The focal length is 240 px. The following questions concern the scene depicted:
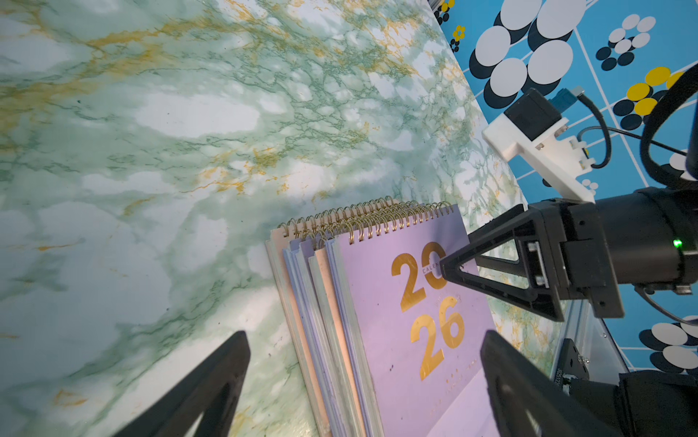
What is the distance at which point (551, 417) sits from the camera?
0.06 m

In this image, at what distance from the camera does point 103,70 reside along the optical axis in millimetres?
169

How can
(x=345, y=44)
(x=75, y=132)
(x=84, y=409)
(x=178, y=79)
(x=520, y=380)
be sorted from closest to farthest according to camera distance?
(x=520, y=380), (x=84, y=409), (x=75, y=132), (x=178, y=79), (x=345, y=44)

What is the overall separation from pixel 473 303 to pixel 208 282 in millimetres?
221

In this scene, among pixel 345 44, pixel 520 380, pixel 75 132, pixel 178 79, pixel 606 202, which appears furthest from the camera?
pixel 345 44

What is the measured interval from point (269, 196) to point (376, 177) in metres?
0.13

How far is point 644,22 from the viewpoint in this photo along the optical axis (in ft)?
1.42

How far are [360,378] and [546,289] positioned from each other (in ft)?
0.43

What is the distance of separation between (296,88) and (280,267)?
182mm

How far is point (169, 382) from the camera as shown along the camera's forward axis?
14.1 centimetres

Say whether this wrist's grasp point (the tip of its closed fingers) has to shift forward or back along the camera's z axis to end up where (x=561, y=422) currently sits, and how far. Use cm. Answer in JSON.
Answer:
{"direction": "back", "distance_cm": 3.6}

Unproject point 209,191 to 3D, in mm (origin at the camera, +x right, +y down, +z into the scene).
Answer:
(-114, -10, 185)

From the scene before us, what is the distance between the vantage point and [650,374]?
0.32 m

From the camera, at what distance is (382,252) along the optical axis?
0.591ft

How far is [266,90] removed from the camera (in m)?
0.24

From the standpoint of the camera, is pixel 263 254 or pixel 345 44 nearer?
pixel 263 254

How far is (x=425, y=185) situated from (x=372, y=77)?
0.17 meters

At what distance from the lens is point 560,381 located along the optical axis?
0.38m

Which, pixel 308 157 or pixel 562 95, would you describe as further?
pixel 308 157

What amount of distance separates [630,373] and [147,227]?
57.2 centimetres

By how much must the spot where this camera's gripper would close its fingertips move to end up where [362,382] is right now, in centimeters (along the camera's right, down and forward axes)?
(0.1, 5.3, 5.7)

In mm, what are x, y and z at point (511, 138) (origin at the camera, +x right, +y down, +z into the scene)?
(116, -48, 188)

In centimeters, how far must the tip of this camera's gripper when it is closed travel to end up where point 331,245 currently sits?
7.3

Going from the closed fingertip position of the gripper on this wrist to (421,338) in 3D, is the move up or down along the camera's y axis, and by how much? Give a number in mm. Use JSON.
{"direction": "down", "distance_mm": 42}

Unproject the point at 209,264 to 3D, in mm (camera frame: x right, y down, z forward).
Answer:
(-105, 39, 170)

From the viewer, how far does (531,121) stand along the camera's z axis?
0.18m

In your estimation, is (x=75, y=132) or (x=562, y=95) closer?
(x=75, y=132)
